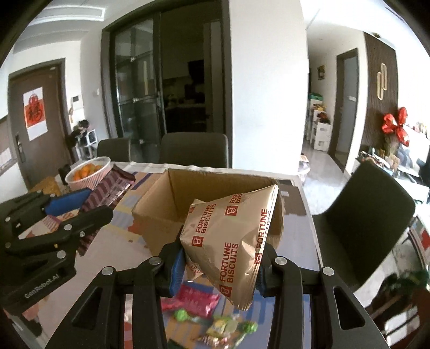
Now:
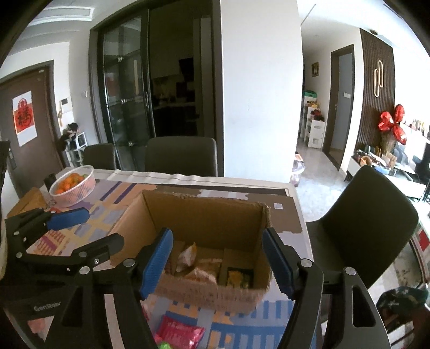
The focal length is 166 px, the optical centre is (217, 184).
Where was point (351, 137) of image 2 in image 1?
[356, 140]
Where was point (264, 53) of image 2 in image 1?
[271, 57]
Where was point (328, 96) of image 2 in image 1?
[333, 99]
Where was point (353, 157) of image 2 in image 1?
[357, 159]
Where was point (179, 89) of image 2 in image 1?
[187, 91]
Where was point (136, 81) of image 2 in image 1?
[148, 81]
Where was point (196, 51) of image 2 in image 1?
[207, 54]
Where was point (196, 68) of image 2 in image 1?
[206, 71]
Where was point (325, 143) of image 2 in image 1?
[330, 146]
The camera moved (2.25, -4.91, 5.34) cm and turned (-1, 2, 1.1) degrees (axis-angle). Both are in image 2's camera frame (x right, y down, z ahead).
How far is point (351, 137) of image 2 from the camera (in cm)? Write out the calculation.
In image 1: (356, 140)
Lens distortion: too large to triangulate
Depth by eye ≈ 171.0 cm
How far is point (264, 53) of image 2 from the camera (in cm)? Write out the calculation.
In image 1: (271, 57)
Lens distortion: too large to triangulate
Depth by eye ≈ 87.1 cm
